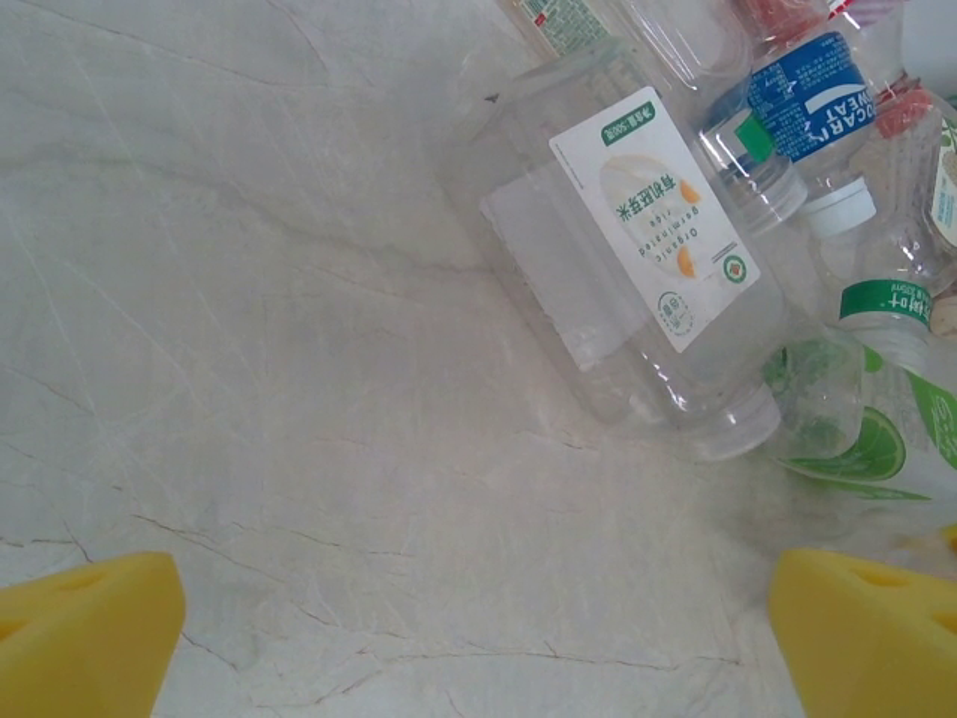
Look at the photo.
- wrist-cam TCP alignment to the smooth white label (cm): 6.8 to the right, then 2.3 up
- remaining stroke from the gripper tips to the smooth white label (cm): 14.6
